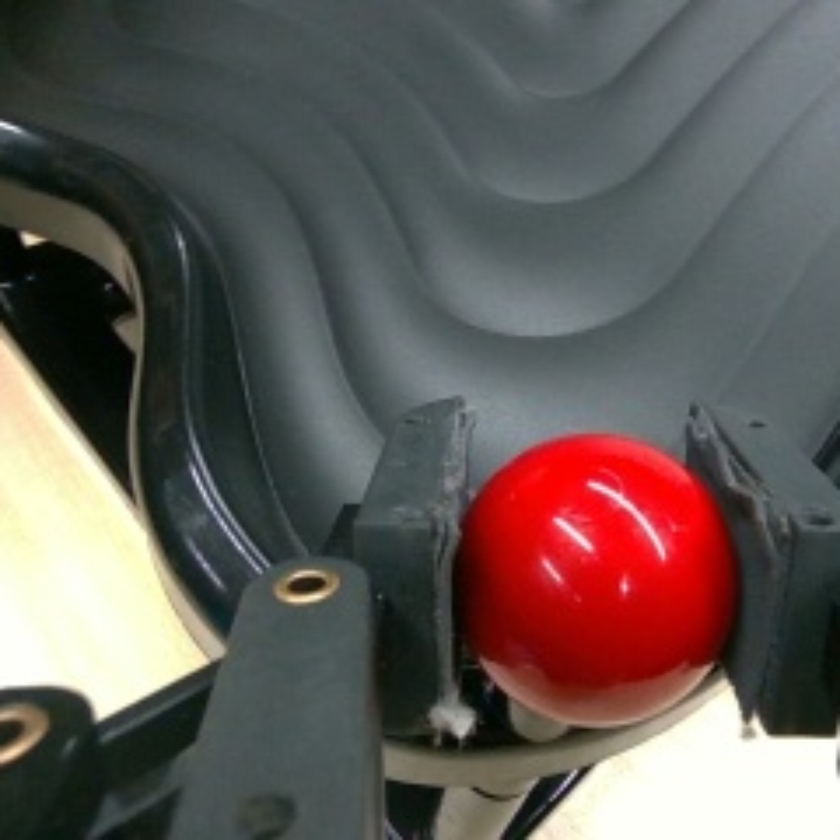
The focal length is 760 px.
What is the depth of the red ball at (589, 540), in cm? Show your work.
Actual span ≈ 3.2 cm
Opposite edges: (575, 434), (614, 726)
Span in pixels = √((614 − 575)² + (726 − 434)²) = 295 px
Depth = focal length × actual span ÷ span in pixels = 760 × 3.2 ÷ 295 = 8.2 cm
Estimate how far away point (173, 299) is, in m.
0.141
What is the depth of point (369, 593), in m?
0.068
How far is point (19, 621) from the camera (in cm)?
20.5
